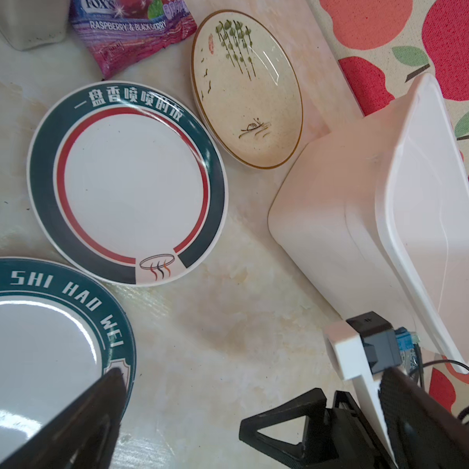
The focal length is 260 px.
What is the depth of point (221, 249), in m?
0.32
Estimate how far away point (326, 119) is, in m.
0.48
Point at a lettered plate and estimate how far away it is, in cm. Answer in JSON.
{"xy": [127, 186], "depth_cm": 25.2}
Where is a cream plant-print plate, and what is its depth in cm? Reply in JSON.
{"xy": [247, 93], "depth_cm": 35.0}
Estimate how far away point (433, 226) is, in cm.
47.0
